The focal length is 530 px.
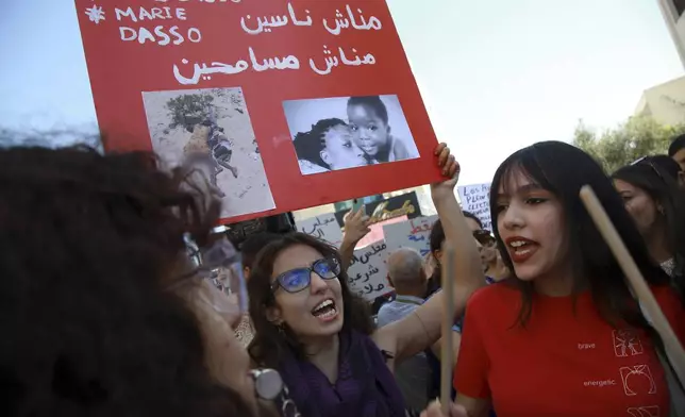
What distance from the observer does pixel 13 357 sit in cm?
63

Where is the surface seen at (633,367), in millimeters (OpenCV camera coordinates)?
(820, 448, 1492)

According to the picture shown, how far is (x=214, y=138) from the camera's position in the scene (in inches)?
69.5

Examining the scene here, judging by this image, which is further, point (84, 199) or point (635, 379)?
point (635, 379)

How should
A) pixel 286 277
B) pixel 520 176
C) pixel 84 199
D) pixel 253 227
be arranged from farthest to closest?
pixel 253 227, pixel 286 277, pixel 520 176, pixel 84 199

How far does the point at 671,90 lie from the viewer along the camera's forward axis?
2723cm

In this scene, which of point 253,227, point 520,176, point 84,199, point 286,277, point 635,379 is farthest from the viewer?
point 253,227

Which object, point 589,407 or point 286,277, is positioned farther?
point 286,277

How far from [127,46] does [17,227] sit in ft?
4.08

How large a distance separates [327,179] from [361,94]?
0.43 metres

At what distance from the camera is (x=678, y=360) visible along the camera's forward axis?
118cm

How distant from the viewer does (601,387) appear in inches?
58.9

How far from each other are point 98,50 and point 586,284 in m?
1.74

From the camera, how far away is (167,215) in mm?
833

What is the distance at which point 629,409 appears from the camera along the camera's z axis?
1.45 m

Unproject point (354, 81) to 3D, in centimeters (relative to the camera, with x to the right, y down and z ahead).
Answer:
(5, -50, 207)

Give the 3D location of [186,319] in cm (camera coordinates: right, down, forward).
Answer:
(-23, 16, 78)

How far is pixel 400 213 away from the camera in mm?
8398

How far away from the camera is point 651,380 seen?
1459mm

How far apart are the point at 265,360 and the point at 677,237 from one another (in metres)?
1.60

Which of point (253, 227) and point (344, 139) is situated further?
point (253, 227)

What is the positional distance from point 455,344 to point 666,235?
1.19m

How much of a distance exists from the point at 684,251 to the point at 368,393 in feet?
3.87
